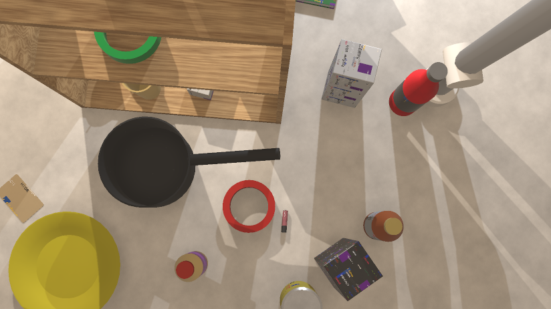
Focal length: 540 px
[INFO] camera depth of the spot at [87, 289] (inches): 41.4
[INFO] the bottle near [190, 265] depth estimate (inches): 36.4
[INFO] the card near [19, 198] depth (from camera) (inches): 42.3
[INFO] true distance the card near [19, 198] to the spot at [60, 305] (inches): 9.0
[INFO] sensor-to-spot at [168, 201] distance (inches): 39.7
